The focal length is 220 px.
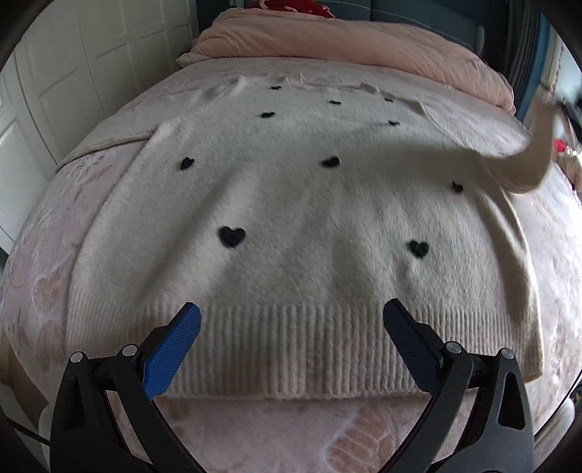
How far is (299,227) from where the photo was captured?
0.181 m

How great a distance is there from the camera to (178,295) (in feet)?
0.460

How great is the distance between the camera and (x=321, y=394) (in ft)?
0.360

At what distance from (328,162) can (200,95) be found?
1.095 ft

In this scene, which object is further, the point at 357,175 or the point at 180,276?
the point at 357,175

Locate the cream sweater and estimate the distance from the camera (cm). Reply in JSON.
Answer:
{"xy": [301, 204], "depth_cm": 19.5}

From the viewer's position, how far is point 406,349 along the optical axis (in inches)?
3.21

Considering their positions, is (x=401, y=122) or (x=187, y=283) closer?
(x=187, y=283)

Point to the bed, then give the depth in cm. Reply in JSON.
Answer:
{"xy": [276, 429], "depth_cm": 9.8}

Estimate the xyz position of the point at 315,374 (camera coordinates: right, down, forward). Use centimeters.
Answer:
(1.5, 8.2, 11.7)

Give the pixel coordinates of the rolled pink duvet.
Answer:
[364,47]

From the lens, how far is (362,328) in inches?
5.23

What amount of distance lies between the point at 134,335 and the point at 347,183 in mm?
226

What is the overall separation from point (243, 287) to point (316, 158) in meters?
0.159

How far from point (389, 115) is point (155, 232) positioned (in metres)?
0.387

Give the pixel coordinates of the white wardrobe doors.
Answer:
(84, 73)

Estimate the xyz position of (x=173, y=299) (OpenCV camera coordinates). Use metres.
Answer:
(-0.082, 0.043, 0.138)

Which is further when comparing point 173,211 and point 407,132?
point 407,132

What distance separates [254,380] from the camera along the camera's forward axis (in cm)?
11.4

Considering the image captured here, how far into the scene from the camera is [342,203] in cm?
19.7

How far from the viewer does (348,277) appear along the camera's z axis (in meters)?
0.155
